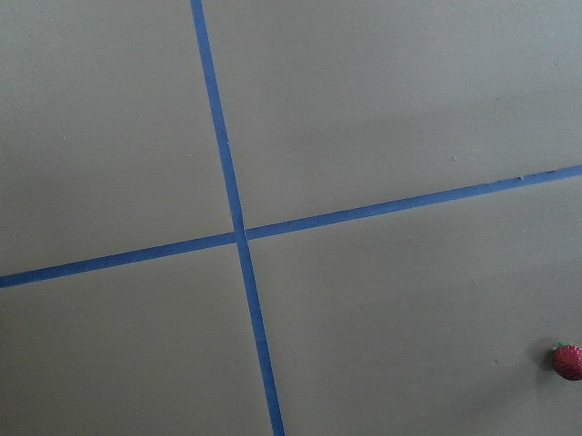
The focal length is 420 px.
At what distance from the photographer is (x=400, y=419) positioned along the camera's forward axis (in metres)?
0.378

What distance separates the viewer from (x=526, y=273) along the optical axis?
391 mm

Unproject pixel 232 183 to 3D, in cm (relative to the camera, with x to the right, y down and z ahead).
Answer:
(-5.2, -3.2, 37.6)

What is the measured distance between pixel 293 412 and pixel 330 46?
1.084ft

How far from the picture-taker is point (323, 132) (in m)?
0.383

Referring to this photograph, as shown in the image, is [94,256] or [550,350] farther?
[550,350]

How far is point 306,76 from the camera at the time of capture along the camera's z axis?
38.4 cm

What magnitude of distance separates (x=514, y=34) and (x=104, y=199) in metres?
0.408

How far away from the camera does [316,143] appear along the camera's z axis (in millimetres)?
382

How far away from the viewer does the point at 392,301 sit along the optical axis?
1.251ft

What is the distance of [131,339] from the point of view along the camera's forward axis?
36.4 cm

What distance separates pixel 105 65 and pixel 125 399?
291 mm

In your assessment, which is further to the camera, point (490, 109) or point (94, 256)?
point (490, 109)

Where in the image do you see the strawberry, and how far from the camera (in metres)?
(568, 361), 0.367 metres

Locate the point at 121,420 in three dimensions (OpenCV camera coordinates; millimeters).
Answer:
(-145, 171, 360)

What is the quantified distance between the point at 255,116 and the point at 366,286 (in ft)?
0.598

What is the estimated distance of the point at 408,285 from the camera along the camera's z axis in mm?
383
